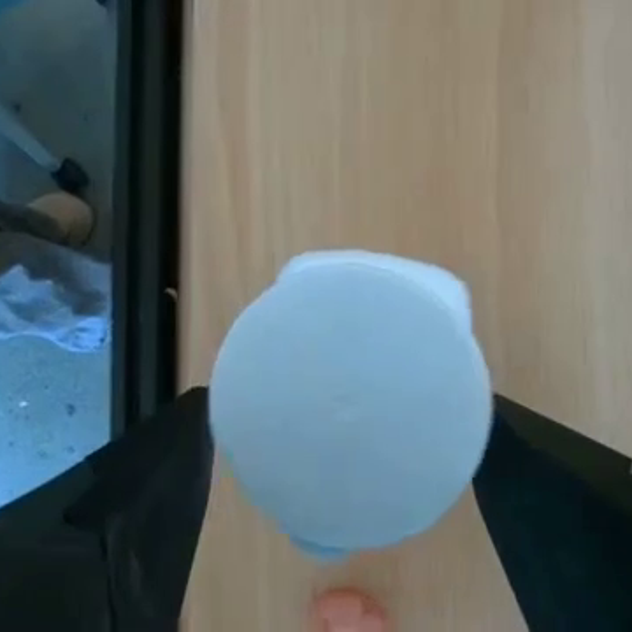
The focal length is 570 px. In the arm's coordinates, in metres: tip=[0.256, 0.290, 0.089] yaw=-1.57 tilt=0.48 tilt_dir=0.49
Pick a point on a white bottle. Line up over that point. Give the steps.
White bottle: at (351, 413)
Where the gripper would land: (341, 408)
Error right in the picture ≈ 0.006 m
Error up in the picture ≈ 0.004 m
Picture right, in the arm's axes = (cos(yaw), sin(yaw)) = (cos(-1.57), sin(-1.57)) = (0.001, -1.000)
Picture up, in the arm's axes = (-sin(yaw), cos(yaw)) = (1.000, 0.001)
Move = error right × picture right + error up × picture up = 0.006 × (0.001, -1.000) + 0.004 × (1.000, 0.001) = (0.004, -0.006) m
Goal = tip + move = (0.256, 0.290) + (0.004, -0.006) = (0.260, 0.284) m
Length of the move = √(0.004² + (-0.006)²) = 0.007 m
Lined up already (within 0.02 m)? 0.007 < 0.02, so yes
